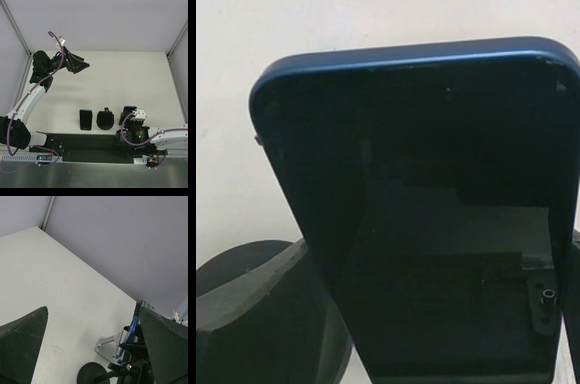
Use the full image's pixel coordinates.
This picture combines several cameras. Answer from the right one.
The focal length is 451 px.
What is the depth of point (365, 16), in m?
0.373
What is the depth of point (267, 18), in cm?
38.4
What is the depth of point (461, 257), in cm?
12.3
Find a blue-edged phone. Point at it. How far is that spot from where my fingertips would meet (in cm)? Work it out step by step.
Where the fingertips would meet: pixel (445, 240), depth ≈ 14.9 cm
Blue-edged phone: pixel (437, 169), depth ≈ 10.3 cm
Ahead = object depth − fingertip depth = 10.3 − 14.9 = -4.6 cm
Right of the fingertips ≈ -0.1 cm
Down from the fingertips ≈ -2.2 cm
Total distance = √(ahead² + right² + down²) = √((-4.6)² + (-0.1)² + (-2.2)²) = 5.1 cm
